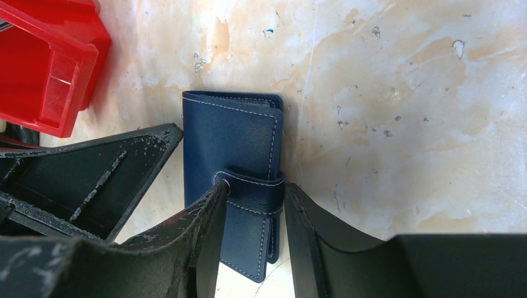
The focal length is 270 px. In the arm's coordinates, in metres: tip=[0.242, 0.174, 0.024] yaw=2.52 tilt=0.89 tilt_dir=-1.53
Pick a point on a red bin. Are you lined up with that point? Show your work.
Red bin: at (55, 41)
Spot straight below the gripper: (256, 187)
Gap right in the picture ≈ -0.152 m
Gap up in the picture ≈ 0.087 m
Picture right, in the arm's axes = (cos(yaw), sin(yaw)) = (cos(2.52), sin(2.52)) = (-0.813, 0.582)
Picture up, in the arm's axes = (-sin(yaw), cos(yaw)) = (-0.582, -0.813)
Move = gap right · picture right + gap up · picture up = -0.152 · (-0.813, 0.582) + 0.087 · (-0.582, -0.813) = (0.073, -0.159) m
Target = tip + move = (0.242, 0.174) + (0.073, -0.159) = (0.315, 0.015) m
Length of the move = √(0.073² + (-0.159)²) = 0.175 m
Lined up (within 0.02 m)? 0.175 ≥ 0.02, so no
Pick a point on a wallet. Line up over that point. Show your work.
Wallet: at (233, 121)
Spot straight below the gripper: (256, 187)
Gap right in the picture ≈ -0.013 m
Gap up in the picture ≈ 0.036 m
Picture right, in the arm's axes = (cos(yaw), sin(yaw)) = (cos(2.52), sin(2.52)) = (-0.813, 0.582)
Picture up, in the arm's axes = (-sin(yaw), cos(yaw)) = (-0.582, -0.813)
Move = gap right · picture right + gap up · picture up = -0.013 · (-0.813, 0.582) + 0.036 · (-0.582, -0.813) = (-0.010, -0.037) m
Target = tip + move = (0.242, 0.174) + (-0.010, -0.037) = (0.232, 0.137) m
Length of the move = √((-0.010)² + (-0.037)²) = 0.038 m
Lined up before moving (within 0.02 m)? 0.038 ≥ 0.02, so no
